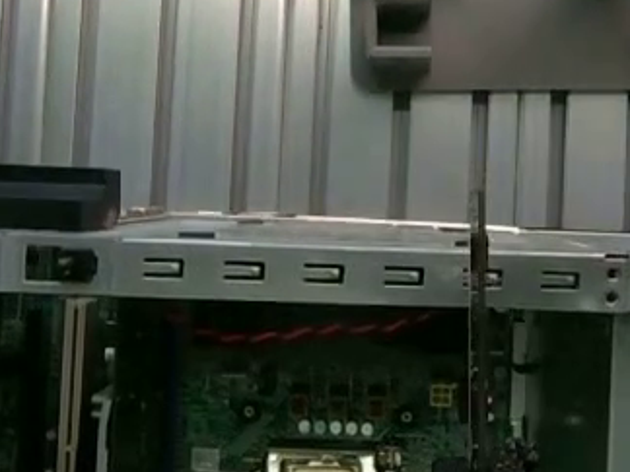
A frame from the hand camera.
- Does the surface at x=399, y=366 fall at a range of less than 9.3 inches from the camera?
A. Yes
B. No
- B
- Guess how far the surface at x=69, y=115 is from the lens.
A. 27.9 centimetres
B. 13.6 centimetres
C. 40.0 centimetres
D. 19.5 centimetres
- C
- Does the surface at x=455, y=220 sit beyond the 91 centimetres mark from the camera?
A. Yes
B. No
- B
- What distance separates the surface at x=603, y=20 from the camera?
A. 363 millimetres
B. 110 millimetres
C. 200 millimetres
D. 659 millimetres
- A
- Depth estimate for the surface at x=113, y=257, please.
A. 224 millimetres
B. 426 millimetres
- A
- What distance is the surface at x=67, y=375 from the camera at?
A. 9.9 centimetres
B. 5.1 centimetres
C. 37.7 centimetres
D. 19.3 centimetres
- C
